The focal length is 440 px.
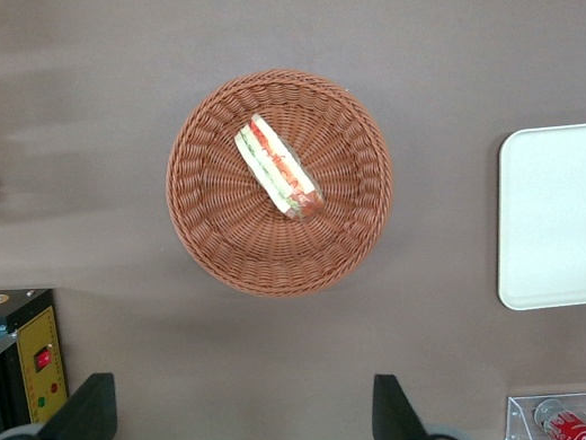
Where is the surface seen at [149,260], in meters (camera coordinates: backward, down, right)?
(-0.633, 0.059, -0.211)

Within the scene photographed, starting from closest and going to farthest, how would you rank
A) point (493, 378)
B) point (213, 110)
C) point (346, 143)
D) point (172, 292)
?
1. point (213, 110)
2. point (346, 143)
3. point (172, 292)
4. point (493, 378)

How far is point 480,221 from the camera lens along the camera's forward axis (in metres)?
0.644

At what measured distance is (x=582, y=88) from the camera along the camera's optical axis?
62.0 cm

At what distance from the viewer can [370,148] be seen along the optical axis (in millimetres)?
575

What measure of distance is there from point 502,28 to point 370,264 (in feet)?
1.197

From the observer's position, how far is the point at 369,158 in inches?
22.94

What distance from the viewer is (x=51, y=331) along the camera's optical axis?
0.615m

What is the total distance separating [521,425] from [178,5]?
2.659 feet

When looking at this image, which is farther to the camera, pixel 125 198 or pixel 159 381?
pixel 159 381

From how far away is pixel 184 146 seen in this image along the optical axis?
0.558 m

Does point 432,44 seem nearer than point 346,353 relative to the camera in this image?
Yes

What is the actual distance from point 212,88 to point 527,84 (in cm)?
43.3

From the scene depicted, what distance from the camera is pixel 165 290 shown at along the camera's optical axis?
2.105 ft

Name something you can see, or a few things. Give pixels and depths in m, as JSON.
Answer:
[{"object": "cream tray", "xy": [570, 211], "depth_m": 0.645}, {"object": "sandwich", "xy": [277, 166], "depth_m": 0.513}, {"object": "round reddish-brown basket", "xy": [209, 222], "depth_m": 0.613}]

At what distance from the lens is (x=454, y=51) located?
60.6 cm

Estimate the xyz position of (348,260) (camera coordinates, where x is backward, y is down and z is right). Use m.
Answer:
(-0.592, 0.055, 0.075)

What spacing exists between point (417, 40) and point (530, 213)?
0.969 ft
